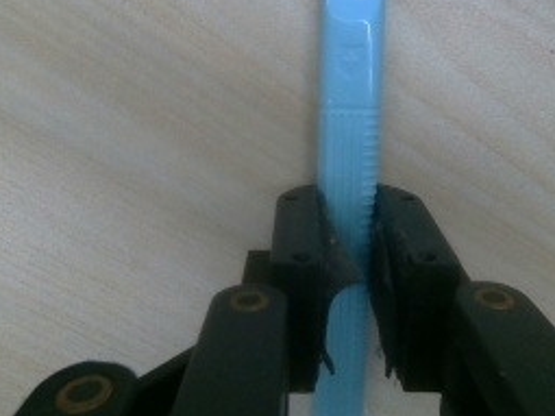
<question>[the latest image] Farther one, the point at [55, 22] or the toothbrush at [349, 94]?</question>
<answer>The point at [55, 22].</answer>
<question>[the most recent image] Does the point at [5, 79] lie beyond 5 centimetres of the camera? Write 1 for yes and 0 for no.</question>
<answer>1</answer>
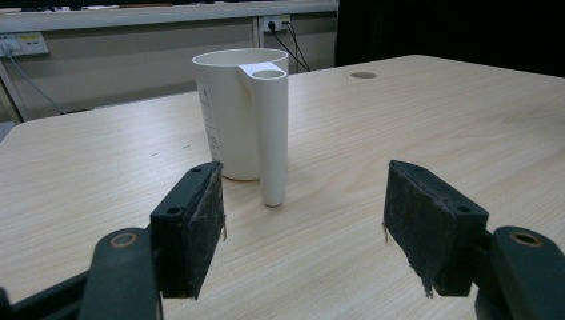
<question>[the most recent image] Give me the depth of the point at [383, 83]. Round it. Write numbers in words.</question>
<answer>Fifty centimetres.</answer>
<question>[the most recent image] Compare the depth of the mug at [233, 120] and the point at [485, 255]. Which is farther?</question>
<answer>The mug at [233, 120].</answer>
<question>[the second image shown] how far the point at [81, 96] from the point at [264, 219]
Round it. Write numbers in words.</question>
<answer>One hundred fifty-nine centimetres.</answer>
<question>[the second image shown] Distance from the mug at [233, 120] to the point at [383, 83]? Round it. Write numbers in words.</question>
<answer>Thirty-six centimetres.</answer>
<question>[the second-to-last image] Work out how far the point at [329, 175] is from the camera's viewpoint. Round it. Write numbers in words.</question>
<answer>Nine centimetres.</answer>
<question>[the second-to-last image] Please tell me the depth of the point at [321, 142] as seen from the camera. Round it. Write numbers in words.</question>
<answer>Nine centimetres.</answer>
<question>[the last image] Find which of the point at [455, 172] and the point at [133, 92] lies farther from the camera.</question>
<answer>The point at [133, 92].</answer>
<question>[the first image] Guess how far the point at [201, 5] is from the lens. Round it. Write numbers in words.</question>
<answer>Ten centimetres.</answer>
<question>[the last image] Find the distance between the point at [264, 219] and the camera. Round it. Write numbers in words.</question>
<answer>Twenty-one centimetres.</answer>
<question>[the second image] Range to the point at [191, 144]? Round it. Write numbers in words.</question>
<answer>Thirty-two centimetres.</answer>
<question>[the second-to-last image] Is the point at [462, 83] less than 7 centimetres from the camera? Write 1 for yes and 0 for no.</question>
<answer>0</answer>
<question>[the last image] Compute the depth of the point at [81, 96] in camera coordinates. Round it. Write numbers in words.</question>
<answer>One hundred forty-one centimetres.</answer>
